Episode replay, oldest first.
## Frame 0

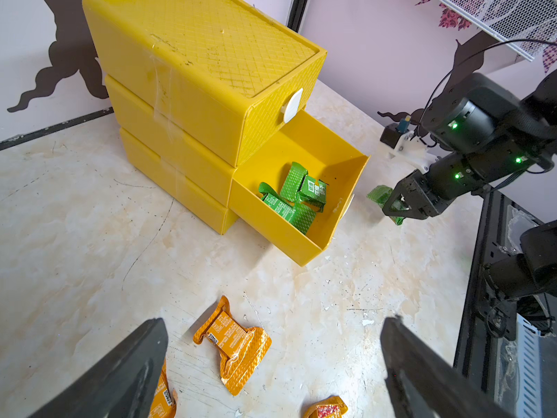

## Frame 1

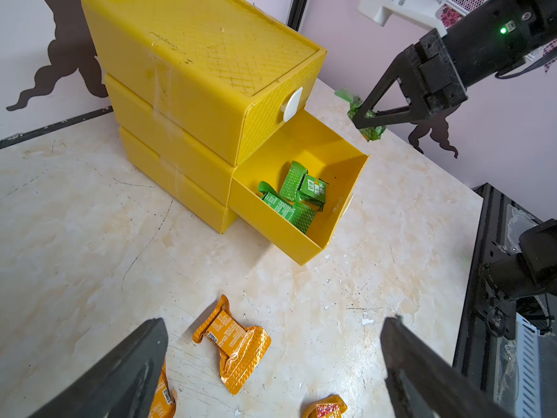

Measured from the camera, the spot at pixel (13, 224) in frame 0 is 11 inches away.
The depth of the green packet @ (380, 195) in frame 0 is 18 inches.
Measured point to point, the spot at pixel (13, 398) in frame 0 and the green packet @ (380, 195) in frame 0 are 22 inches apart.
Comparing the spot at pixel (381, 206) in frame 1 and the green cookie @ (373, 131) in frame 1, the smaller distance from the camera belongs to the green cookie @ (373, 131) in frame 1.
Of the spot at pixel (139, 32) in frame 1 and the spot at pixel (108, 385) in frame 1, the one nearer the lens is the spot at pixel (108, 385) in frame 1.
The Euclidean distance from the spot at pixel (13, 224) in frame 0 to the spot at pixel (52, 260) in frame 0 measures 3 inches.
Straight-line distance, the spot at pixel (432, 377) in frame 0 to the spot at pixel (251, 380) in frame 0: 11 inches.
